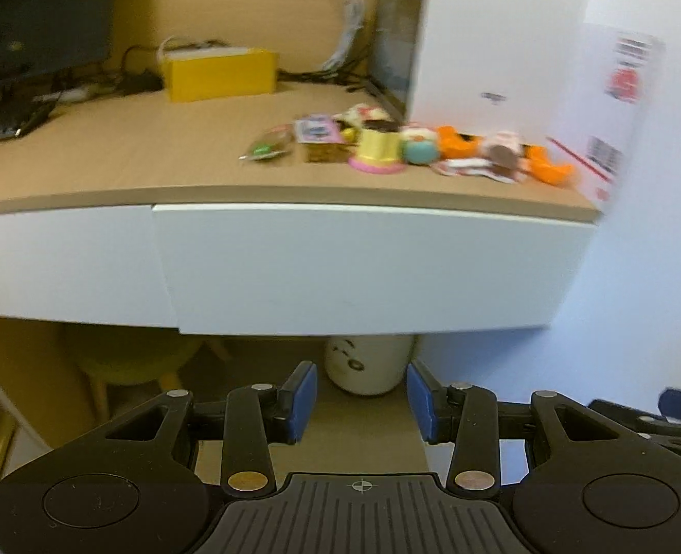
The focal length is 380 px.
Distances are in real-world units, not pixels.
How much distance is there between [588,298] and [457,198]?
21.4 cm

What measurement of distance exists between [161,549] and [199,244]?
33.0cm

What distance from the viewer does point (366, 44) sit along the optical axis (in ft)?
2.311

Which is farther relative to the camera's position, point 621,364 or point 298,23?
point 298,23

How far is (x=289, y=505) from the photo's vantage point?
0.055 metres

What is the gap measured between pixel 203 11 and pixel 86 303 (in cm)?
65.1

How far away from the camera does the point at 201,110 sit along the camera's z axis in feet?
1.737

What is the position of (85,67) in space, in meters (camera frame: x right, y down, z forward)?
(-0.599, -0.482, 0.645)

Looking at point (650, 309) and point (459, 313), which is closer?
point (650, 309)

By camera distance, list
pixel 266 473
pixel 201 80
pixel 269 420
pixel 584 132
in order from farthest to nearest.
pixel 201 80 > pixel 584 132 > pixel 269 420 > pixel 266 473

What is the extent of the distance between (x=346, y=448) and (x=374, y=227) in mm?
771

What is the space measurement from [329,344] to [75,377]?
2.364 feet

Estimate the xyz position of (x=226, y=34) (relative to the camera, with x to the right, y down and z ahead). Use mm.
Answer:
(-253, -520, 685)

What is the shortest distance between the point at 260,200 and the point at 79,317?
291 mm

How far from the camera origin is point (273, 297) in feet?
1.291

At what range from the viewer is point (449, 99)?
414mm

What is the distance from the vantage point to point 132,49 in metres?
0.665

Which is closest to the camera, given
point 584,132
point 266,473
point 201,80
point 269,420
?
point 266,473

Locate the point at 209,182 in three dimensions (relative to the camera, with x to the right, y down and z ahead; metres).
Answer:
(-0.119, -0.084, 0.325)

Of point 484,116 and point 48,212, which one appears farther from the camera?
point 484,116

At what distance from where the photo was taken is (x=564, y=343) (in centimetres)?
43.3

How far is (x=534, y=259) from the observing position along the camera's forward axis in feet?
1.281

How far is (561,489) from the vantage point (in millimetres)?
52
